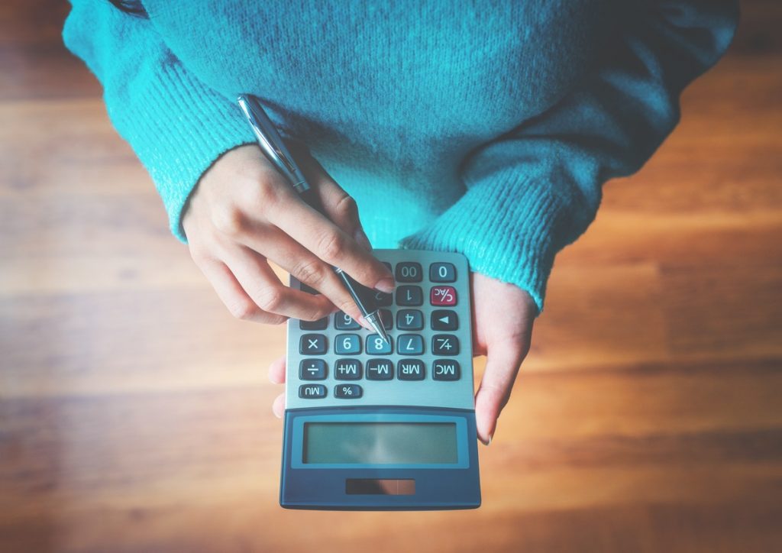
> How long is the silver pen located at 308,197 physically? (Unit: m)
about 0.140 m
> What width must the gripper clear to close on the calculator located at 386,397? (Unit: m)
about 0.107 m
> How far do you reckon the silver pen located at 308,197 is from the calculator located at 386,397? (Unit: m)
about 0.116 m
> How far away does the calculator located at 386,397 sit from the point where this was shot? (Unit: m)
about 0.427 m
